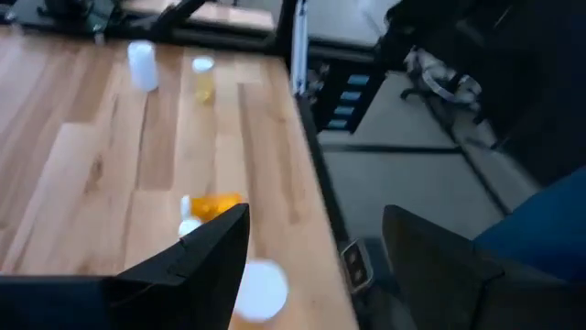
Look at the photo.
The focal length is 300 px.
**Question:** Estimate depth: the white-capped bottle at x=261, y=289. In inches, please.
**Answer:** 9.1 in or so.

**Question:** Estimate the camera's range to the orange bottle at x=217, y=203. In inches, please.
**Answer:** About 12.8 in.

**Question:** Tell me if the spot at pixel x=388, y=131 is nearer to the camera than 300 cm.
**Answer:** yep

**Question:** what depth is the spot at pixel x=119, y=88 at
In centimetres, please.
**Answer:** It's roughly 42.2 cm from the lens.

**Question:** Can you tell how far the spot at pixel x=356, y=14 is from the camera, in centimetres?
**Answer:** 295.5 cm or so.

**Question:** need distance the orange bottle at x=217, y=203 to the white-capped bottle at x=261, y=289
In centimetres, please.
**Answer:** approx 12.4 cm

